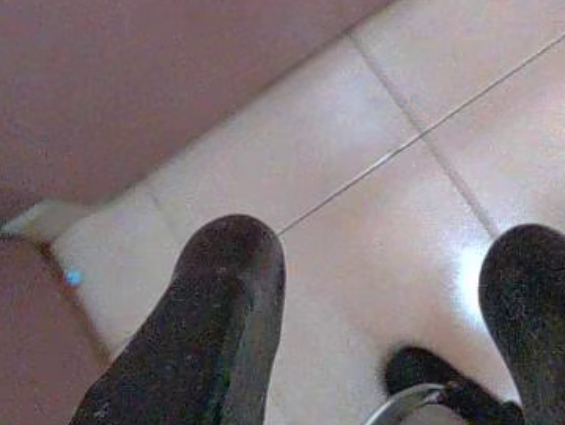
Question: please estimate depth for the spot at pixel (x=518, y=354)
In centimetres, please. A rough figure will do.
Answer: 9 cm

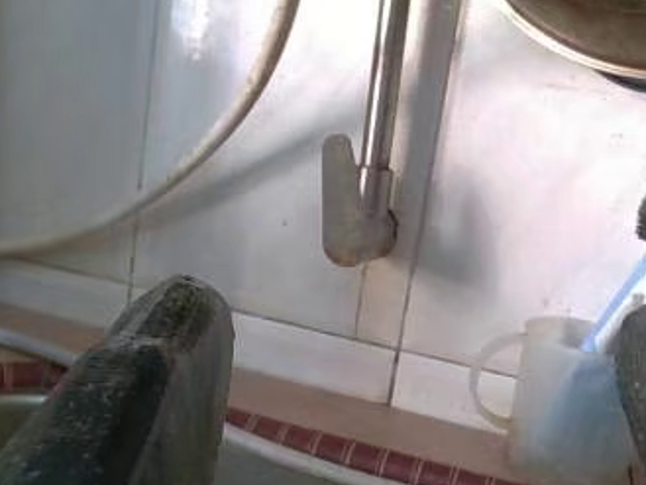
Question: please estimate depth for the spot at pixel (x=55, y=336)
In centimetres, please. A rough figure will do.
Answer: 53 cm

